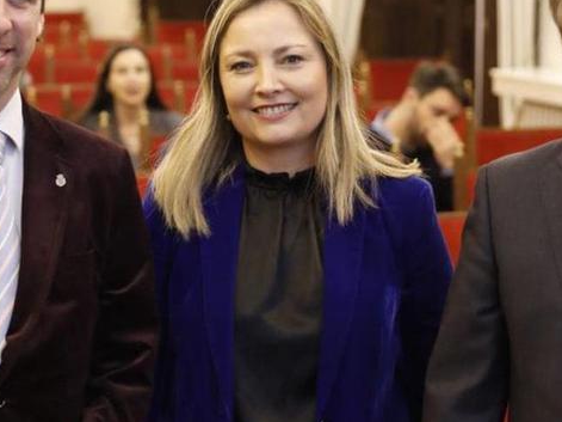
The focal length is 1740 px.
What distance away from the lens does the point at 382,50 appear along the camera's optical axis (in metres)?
12.1

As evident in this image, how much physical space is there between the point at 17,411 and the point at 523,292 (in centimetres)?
73

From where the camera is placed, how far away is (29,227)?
2496 mm

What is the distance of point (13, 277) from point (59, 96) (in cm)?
657

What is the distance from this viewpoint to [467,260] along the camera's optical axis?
2457 millimetres

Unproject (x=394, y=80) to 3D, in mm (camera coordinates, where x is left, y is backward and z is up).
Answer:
(-715, -10995, 821)

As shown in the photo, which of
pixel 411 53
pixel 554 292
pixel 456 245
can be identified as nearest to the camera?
pixel 554 292

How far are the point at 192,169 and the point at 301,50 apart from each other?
10.4 inches

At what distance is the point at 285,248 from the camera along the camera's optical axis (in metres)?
2.74

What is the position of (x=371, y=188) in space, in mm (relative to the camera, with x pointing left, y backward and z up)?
(-145, -2781, 36)

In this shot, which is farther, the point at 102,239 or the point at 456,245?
the point at 456,245

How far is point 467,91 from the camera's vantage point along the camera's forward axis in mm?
8234

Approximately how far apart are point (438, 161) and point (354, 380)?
4507 mm

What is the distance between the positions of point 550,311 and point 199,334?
602mm

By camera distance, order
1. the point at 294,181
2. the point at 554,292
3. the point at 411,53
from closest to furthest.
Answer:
the point at 554,292, the point at 294,181, the point at 411,53

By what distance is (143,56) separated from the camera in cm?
776

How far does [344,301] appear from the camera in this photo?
2.67 m

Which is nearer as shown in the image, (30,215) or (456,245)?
(30,215)

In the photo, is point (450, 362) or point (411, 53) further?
point (411, 53)

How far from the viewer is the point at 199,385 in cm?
271

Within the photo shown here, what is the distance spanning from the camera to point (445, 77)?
739 centimetres

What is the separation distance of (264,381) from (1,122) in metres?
0.57

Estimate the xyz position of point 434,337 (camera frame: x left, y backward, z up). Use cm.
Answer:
(-25, -280, -20)
